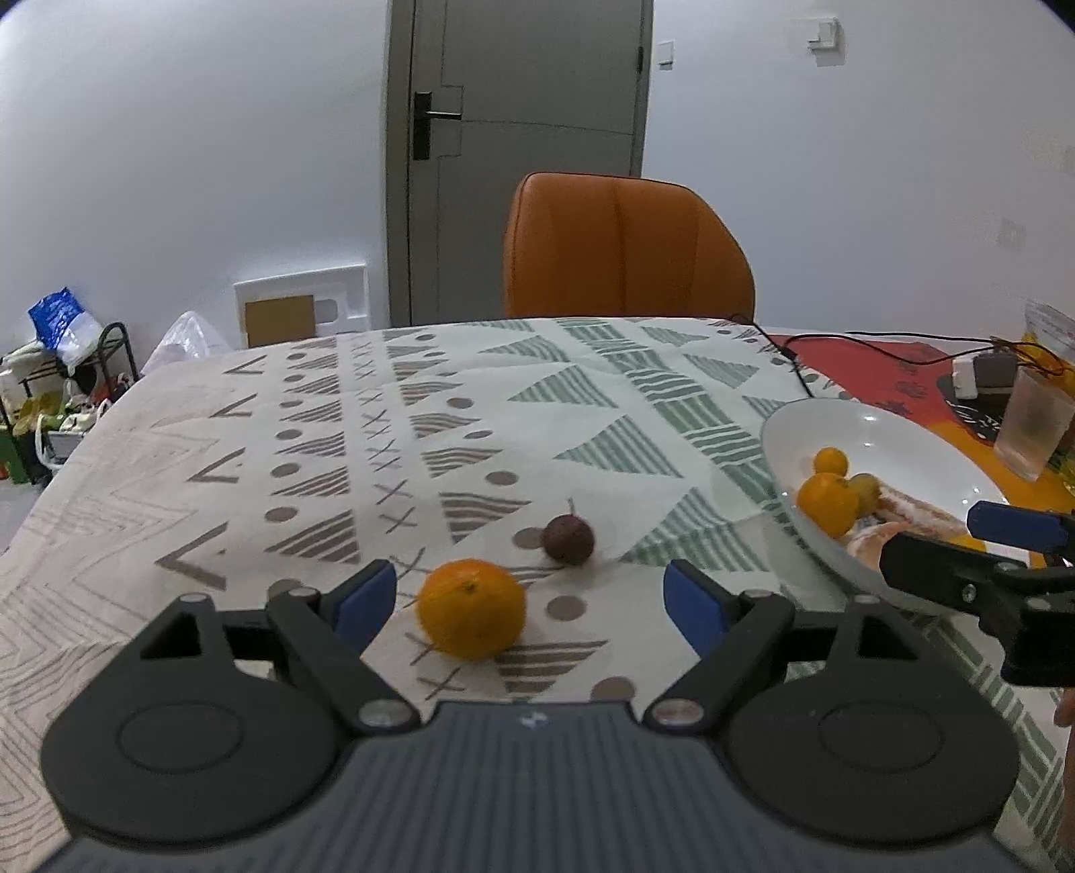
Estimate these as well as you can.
depth at the orange seen at (471, 604) ... 18 centimetres.
the orange seen at (471, 604) width estimate ... 4 centimetres.
viewer distance to the white plate seen at (882, 444) ... 31 centimetres.
